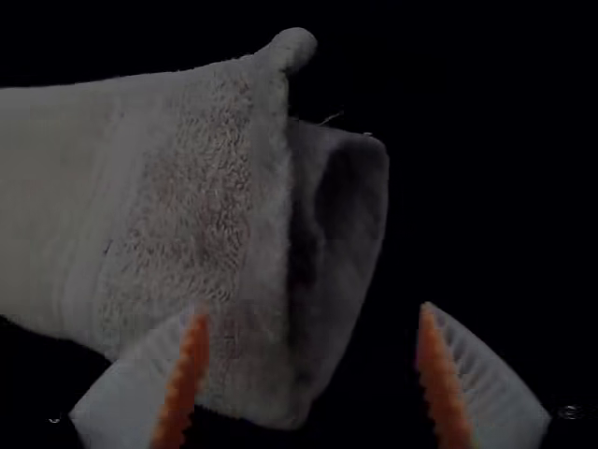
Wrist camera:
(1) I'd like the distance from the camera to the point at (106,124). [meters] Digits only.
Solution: 0.173
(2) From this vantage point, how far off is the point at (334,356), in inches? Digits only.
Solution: 5.4
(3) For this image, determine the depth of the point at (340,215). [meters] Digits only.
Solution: 0.136
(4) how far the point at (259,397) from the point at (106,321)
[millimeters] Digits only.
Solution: 56
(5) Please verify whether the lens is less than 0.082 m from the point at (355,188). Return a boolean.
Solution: false
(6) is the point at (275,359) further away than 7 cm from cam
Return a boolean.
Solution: true
